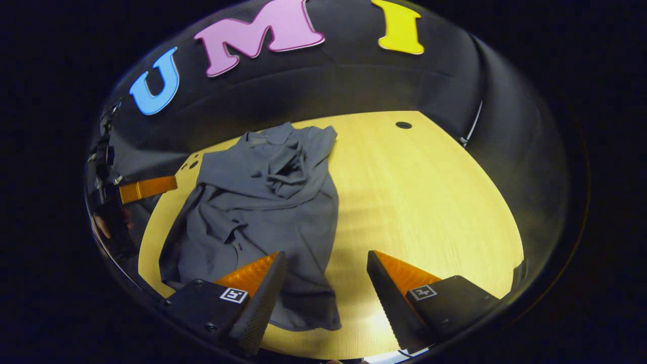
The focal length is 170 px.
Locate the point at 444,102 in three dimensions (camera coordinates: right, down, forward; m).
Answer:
(0.481, -0.381, 0.426)

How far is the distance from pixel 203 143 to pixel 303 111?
492 mm

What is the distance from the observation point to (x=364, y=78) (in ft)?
1.282

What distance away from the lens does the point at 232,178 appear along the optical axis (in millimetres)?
335

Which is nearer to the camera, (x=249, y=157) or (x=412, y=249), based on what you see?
(x=412, y=249)

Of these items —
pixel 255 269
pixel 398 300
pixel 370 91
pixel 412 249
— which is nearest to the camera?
pixel 398 300

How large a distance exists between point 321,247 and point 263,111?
52.2 centimetres

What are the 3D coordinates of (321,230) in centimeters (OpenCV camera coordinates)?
(-0.4, 8.1, 25.1)

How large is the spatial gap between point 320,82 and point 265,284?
53.9 cm

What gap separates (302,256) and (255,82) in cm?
52.7

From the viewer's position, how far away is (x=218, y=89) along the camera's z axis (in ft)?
1.127

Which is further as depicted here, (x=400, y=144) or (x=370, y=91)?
(x=370, y=91)

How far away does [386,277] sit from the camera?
91mm

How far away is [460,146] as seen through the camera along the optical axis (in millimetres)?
349

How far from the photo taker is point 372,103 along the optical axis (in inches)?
19.57

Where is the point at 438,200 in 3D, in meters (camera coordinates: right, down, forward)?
(0.217, 0.030, 0.253)

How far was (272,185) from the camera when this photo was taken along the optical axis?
11.00 inches

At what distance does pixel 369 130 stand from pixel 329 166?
0.210 m

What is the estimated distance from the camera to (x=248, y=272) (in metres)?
0.096

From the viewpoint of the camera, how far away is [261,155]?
0.398 metres

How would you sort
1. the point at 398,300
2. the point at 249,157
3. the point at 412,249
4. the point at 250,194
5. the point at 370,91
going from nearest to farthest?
the point at 398,300 → the point at 412,249 → the point at 250,194 → the point at 249,157 → the point at 370,91

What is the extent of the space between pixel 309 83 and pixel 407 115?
0.378 meters
